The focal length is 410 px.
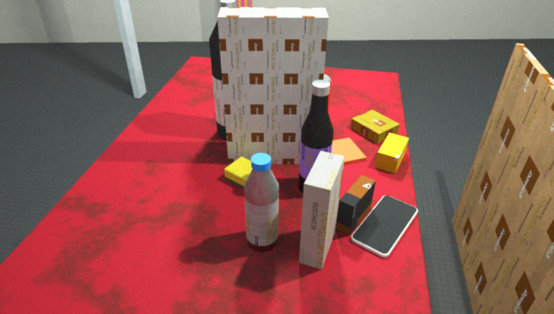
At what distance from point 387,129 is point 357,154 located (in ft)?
0.360

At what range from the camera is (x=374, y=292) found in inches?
24.86

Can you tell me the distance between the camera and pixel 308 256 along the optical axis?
2.162 feet

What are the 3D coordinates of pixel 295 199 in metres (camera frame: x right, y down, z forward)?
(0.037, 0.083, 0.805)

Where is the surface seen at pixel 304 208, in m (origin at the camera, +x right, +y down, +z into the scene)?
(0.041, 0.076, 0.603)

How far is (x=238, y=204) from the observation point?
2.596 feet

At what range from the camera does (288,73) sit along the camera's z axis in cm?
77.2

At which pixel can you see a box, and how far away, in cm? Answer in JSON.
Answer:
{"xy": [391, 152], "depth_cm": 86.5}

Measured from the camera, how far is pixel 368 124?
982 millimetres

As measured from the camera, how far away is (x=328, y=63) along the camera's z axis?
112.30 inches

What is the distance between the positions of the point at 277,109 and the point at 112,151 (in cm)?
40.3

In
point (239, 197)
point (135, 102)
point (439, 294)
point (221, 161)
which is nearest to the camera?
point (239, 197)

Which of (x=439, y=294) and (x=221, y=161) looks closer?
(x=221, y=161)

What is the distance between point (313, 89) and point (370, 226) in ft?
0.869

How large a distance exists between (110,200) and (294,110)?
0.404m

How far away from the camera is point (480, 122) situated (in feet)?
7.309

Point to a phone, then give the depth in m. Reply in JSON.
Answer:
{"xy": [384, 226], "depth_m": 0.736}

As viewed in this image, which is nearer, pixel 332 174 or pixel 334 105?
pixel 332 174

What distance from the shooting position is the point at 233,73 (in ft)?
2.528
